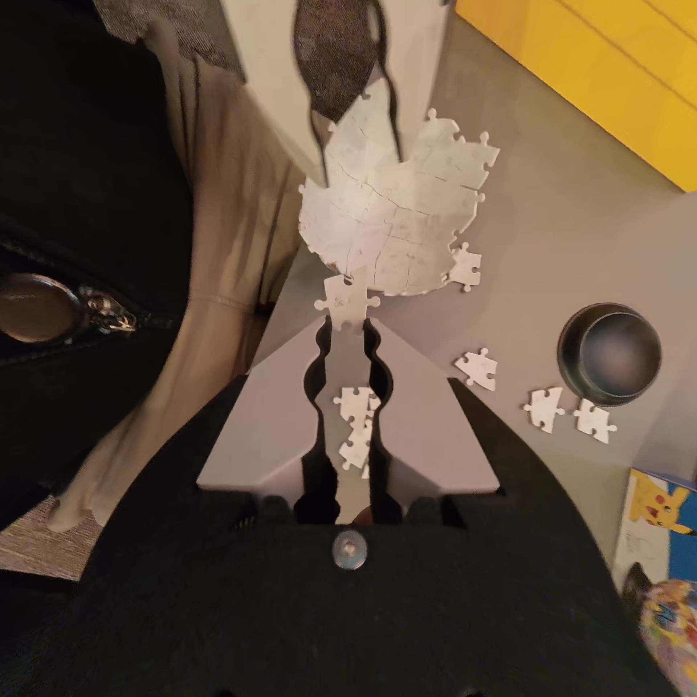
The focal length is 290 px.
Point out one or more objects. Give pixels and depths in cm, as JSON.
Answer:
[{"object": "yellow box", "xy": [588, 75], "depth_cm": 23.1}, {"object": "partly built puzzle ball", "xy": [396, 211], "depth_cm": 20.7}]

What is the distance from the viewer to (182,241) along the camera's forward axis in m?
0.23

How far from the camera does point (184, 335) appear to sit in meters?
0.24

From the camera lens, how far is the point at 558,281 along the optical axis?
10.00 inches

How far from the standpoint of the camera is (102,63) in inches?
6.46

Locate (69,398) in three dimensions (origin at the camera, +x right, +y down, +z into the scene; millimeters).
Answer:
(-164, 29, 171)

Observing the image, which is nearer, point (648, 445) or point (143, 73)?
point (143, 73)

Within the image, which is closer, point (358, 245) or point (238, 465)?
point (238, 465)

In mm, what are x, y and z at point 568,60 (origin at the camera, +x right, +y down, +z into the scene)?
(173, -227, 230)

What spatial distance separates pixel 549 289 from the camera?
254 mm

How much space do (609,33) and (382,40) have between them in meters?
0.21

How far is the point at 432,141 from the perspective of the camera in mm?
191

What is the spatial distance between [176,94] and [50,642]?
382 millimetres

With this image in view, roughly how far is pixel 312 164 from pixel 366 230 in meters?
0.07

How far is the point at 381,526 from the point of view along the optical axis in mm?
53

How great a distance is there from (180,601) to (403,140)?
18.0cm

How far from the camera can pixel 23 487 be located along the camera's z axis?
185 millimetres

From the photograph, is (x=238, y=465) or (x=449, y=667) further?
(x=238, y=465)
